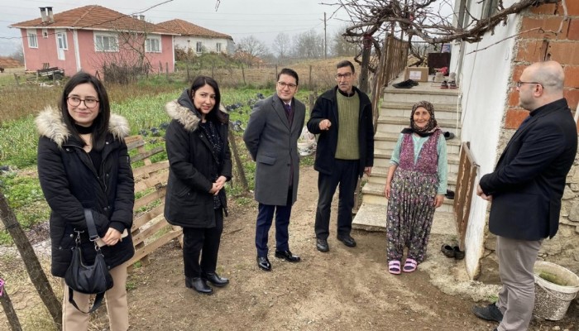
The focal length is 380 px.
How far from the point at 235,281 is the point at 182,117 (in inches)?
62.4

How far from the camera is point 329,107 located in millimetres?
3764

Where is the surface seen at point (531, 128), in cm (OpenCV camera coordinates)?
(140, -21, 222)

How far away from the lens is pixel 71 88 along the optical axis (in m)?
2.13

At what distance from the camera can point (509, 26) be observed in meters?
2.89

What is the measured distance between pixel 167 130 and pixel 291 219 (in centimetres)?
254

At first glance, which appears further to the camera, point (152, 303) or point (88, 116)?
point (152, 303)

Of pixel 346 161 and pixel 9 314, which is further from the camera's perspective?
pixel 346 161

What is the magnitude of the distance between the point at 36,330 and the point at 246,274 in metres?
1.64

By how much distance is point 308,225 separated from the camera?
471 centimetres

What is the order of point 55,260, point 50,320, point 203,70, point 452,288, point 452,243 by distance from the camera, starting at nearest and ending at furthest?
point 55,260 → point 50,320 → point 452,288 → point 452,243 → point 203,70

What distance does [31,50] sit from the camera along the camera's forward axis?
30.3 metres

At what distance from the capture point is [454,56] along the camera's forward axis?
8.52 metres

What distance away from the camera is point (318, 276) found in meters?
3.54

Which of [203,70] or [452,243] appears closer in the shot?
[452,243]

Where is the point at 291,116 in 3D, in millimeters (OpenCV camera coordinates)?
(18, -439, 3426)

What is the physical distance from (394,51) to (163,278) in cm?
659

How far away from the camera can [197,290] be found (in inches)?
127

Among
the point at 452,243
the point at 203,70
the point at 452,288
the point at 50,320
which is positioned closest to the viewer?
the point at 50,320

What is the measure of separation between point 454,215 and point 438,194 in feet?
4.67

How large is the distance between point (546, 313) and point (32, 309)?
4017 millimetres

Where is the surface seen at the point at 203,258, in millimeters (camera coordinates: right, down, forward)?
(-731, 795, 3281)

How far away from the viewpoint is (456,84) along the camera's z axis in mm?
7117
